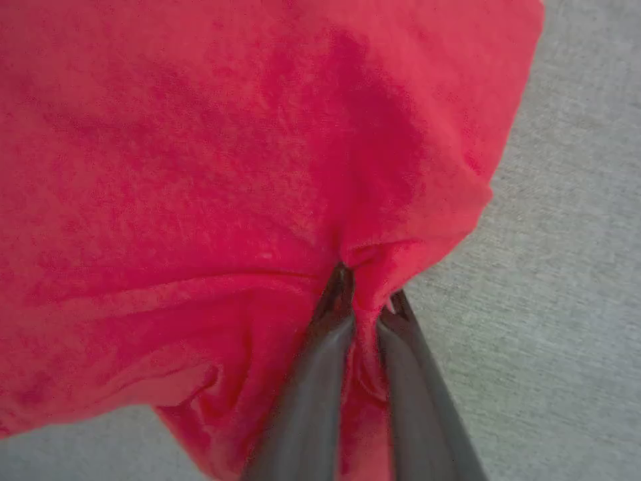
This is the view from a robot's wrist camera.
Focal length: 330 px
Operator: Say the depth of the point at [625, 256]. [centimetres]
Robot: 9.3 centimetres
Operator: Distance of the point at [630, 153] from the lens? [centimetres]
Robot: 9.2 centimetres
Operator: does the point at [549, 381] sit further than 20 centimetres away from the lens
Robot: no
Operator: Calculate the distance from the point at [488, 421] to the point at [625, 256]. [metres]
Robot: 0.067 metres
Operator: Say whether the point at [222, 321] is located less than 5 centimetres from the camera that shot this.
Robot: no
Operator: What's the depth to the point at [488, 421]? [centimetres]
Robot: 9.8 centimetres
